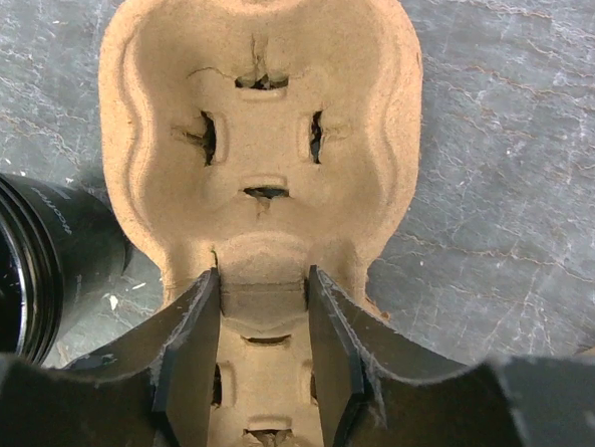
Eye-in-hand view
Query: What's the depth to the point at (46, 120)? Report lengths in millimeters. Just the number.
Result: 223
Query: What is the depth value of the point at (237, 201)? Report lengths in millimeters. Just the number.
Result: 176
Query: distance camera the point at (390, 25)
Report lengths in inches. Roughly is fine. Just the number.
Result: 6
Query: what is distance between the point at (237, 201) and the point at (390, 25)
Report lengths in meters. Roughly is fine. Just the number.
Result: 0.08
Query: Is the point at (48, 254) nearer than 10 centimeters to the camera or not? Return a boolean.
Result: False
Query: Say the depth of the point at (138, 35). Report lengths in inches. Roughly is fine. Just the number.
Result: 5
